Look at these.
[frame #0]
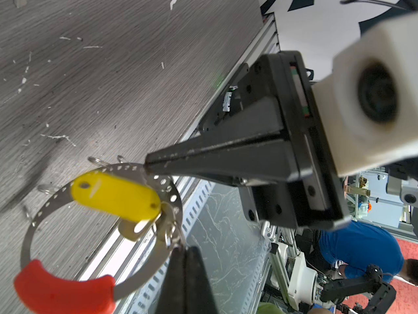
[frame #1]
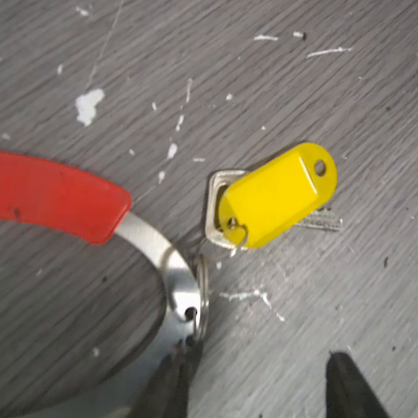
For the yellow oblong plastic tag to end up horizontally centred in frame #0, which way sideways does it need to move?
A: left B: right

B

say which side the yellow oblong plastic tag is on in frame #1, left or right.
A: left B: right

B

